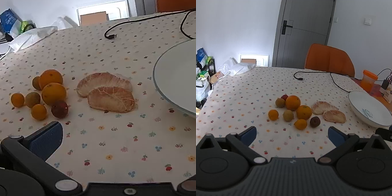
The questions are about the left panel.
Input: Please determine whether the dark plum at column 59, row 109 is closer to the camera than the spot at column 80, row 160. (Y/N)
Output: N
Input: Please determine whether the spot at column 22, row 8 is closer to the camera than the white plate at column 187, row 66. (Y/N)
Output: N
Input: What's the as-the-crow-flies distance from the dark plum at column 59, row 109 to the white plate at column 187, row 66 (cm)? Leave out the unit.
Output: 20.3
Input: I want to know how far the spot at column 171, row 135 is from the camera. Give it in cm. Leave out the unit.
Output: 23.8
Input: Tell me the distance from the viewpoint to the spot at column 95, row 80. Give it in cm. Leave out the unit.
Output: 34.5
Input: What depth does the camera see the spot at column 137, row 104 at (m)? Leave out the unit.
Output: 0.296
